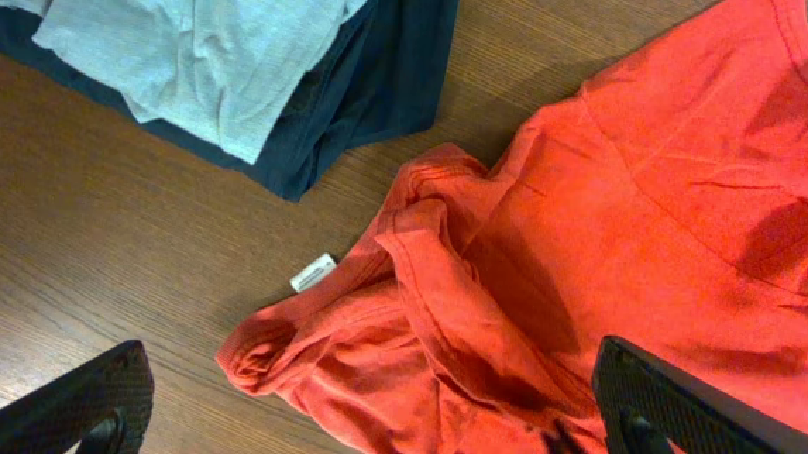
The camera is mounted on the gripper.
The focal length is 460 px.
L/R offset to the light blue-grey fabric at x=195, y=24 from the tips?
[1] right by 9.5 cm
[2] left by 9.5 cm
[2] left by 9.5 cm
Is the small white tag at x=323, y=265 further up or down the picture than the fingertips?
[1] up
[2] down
[1] up
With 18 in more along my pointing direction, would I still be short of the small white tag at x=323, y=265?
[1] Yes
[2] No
[2] No
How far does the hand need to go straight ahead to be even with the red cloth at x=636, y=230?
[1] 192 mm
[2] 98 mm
[1] 192 mm
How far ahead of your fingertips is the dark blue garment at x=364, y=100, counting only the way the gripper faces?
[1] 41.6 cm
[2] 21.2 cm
[2] 21.2 cm
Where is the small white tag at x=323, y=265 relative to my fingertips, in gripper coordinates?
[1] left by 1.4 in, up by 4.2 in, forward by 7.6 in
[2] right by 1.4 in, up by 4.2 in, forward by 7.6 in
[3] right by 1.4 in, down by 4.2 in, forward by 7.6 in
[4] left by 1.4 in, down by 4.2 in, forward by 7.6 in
[4] left by 1.4 in, down by 4.2 in, forward by 7.6 in
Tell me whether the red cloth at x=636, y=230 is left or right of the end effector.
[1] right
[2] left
[1] right
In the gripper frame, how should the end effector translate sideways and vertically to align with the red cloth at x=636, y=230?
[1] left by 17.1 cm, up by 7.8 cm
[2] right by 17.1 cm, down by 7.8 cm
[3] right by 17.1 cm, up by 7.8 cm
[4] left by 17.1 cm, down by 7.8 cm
[2] right by 17.1 cm, down by 7.8 cm
